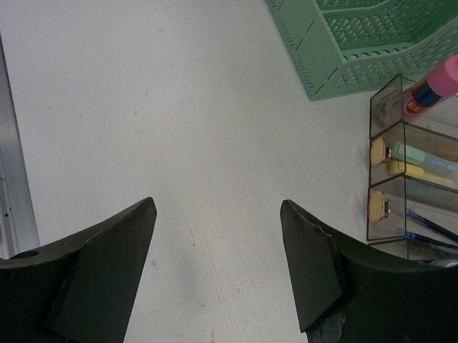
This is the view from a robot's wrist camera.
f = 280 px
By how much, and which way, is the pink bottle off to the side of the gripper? About 267 mm to the right.
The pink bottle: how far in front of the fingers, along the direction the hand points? 225 mm in the pointing direction.
